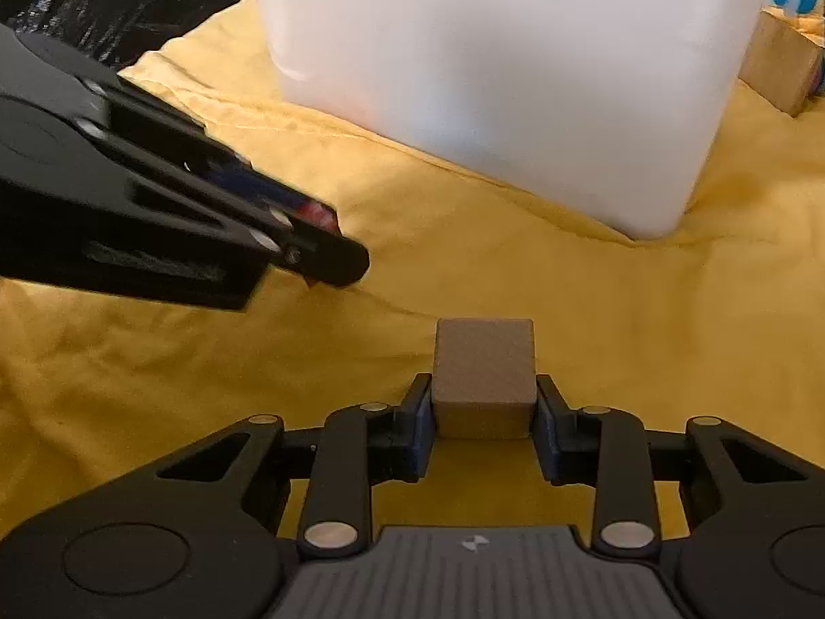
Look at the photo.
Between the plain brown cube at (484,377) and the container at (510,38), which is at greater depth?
the container
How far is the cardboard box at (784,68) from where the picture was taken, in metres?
0.29 m
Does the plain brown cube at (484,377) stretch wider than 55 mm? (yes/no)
no
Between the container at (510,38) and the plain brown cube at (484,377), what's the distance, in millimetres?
119 mm
